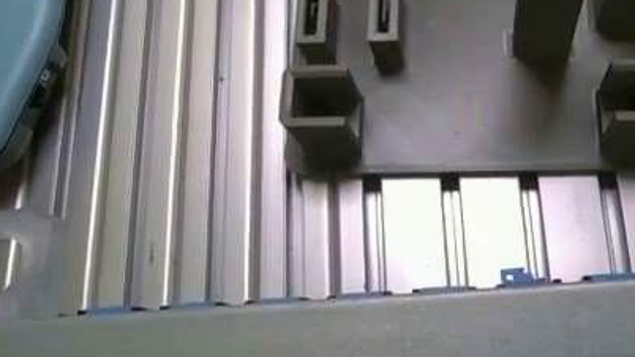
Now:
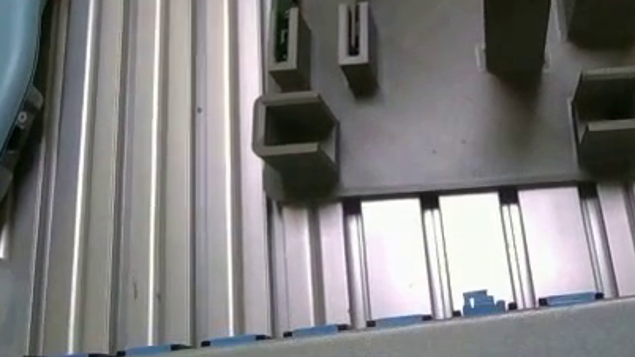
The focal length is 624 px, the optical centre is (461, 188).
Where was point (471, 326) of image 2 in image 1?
[524, 295]
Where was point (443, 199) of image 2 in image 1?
[463, 182]
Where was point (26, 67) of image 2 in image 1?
[53, 23]
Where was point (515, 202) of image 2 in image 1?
[535, 189]
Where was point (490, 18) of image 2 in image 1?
[523, 2]
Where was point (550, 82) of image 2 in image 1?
[576, 72]
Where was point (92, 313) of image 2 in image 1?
[107, 276]
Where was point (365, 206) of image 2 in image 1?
[386, 184]
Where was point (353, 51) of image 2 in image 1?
[382, 27]
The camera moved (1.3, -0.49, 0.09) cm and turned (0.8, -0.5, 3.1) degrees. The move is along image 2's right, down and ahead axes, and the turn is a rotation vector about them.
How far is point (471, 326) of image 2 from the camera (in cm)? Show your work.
In image 1: (524, 295)
Lens distortion: small
With the camera's turn undone = (524, 295) rotated by (-0.8, 0.5, -3.1) degrees = (536, 300)
Shift in x = 536 - 471 = 65 px
Pixels from centre = 536 - 461 = 75 px
Depth = (focal length * move right - pixels from centre * move ahead) / shift = (624 * 1.3 - 75 * 0.09) / 65 = (811.2 - 6.75) / 65 = 804.45 / 65 = 12.4 cm
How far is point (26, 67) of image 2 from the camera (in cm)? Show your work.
In image 1: (53, 23)
Lens distortion: too large to triangulate
Depth ≈ 31.1 cm
